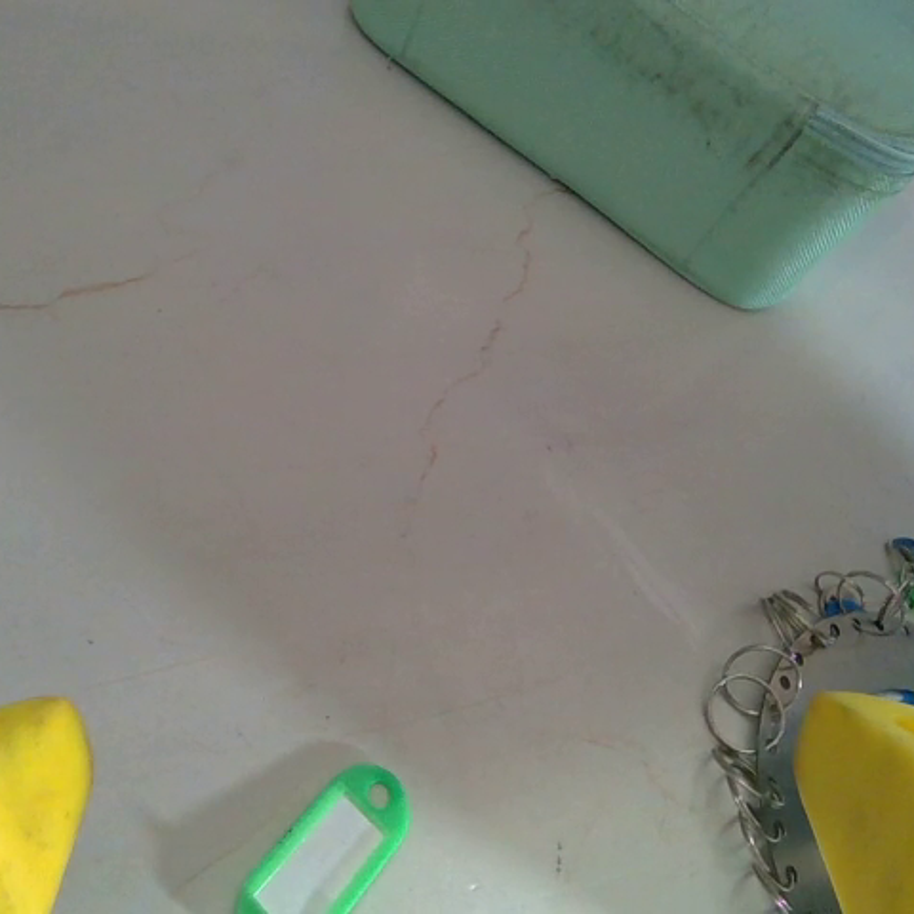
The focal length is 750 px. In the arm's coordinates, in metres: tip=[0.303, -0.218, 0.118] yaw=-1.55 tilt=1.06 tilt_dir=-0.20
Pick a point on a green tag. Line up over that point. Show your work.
Green tag: pixel (328, 857)
Spot straight below the gripper: (288, 825)
Offset right in the image ≈ 0.010 m
Offset up in the image ≈ -0.007 m
Image right, in the arm's axes = (cos(yaw), sin(yaw)) = (cos(-1.55), sin(-1.55)) = (0.021, -1.000)
Image up, in the arm's axes = (-sin(yaw), cos(yaw)) = (1.000, 0.021)
Move = offset right × image right + offset up × image up = 0.010 × (0.021, -1.000) + (-0.007) × (1.000, 0.021) = (-0.007, -0.010) m
Goal = tip + move = (0.303, -0.218) + (-0.007, -0.010) = (0.296, -0.228) m
Distance to move = √((-0.007)² + (-0.010)²) = 0.012 m
Lined up to begin with (within 0.02 m)? 0.012 < 0.02, so yes
